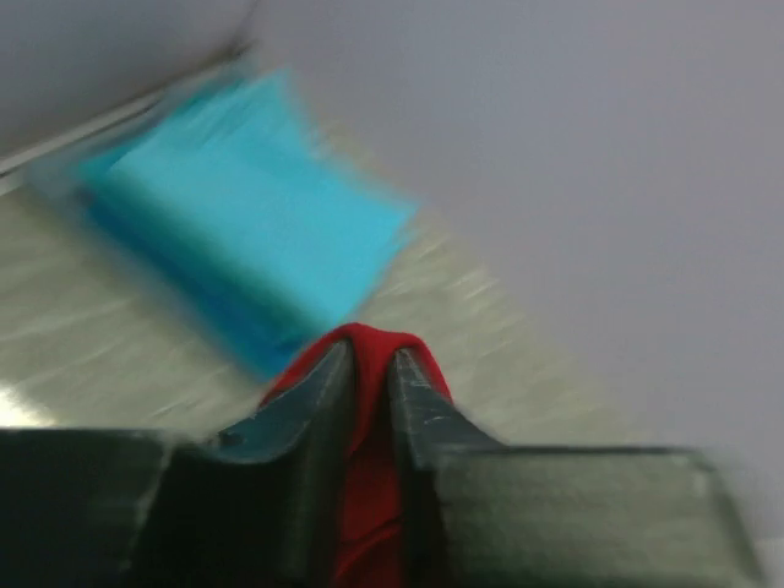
* **jaw tip to the red cloth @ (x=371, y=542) distance (cm):** 5.3
